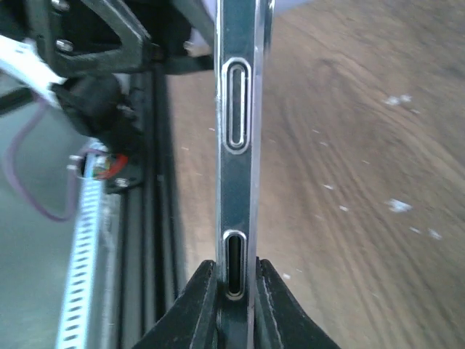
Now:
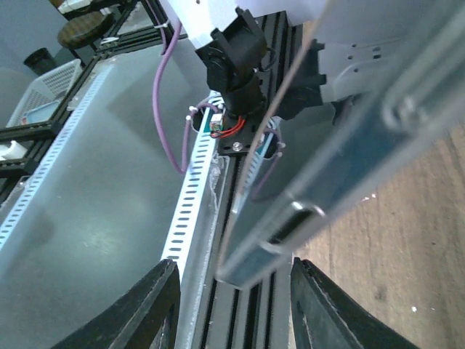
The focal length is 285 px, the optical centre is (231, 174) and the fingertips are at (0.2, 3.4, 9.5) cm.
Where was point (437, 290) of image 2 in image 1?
[300, 255]
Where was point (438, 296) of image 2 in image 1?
[301, 259]
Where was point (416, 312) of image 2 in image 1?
[289, 278]
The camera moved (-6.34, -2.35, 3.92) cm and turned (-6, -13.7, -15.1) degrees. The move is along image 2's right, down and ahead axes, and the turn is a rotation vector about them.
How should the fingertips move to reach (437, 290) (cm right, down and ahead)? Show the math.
Match in image 1: (300, 255)
Lens distortion: small
Without the rotation = (300, 255) rotated by (6, 13.7, 15.1) degrees = (352, 254)
Parallax in x = 352 − 437 = -85 px
Pixels from centre = 352 − 231 = 121 px
Depth = (focal length × move right − pixels from centre × move ahead) ÷ parallax = (285 × (-6.34) − 121 × 3.92) ÷ (-85) = (-1806.9 − 474.32) ÷ (-85) = -2281.22 ÷ (-85) = 26.8 cm
Right of the camera ≈ 19.7 cm
Down from the camera ≈ 11.1 cm
Offset = (right, down, depth) − fingertips = (19.7, 11.1, 26.8) − (0.2, 3.4, 9.5) = (19.5, 7.7, 17.3) cm
Between the fingers? no
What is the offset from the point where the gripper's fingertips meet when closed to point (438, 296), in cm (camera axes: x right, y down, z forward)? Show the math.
Match in image 1: (301, 259)
Lens distortion: small
Without the rotation = (301, 259) rotated by (6, 13.7, 15.1) degrees = (352, 258)
Parallax in x = 352 − 438 = -86 px
Pixels from centre = 352 − 231 = 121 px
Depth = (focal length × move right − pixels from centre × move ahead) ÷ parallax = (285 × (-6.34) − 121 × 3.92) ÷ (-86) = (-1806.9 − 474.32) ÷ (-86) = -2281.22 ÷ (-86) = 26.5 cm
Right of the camera ≈ 19.6 cm
Down from the camera ≈ 11.5 cm
Offset = (right, down, depth) − fingertips = (19.6, 11.5, 26.5) − (0.2, 3.4, 9.5) = (19.4, 8.1, 17.0) cm
Between the fingers? no
